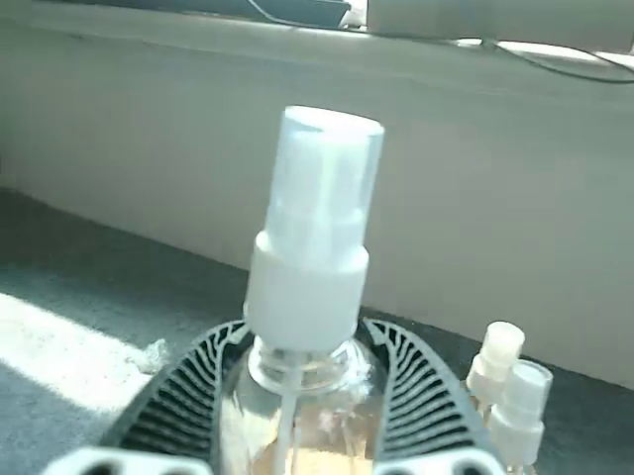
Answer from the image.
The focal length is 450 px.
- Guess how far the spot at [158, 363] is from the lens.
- It's 36.5 cm away.
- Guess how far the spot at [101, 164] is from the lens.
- It's 54.0 cm away.
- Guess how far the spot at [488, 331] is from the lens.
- It's 23.0 cm away.
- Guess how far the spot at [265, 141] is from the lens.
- It's 43.6 cm away.
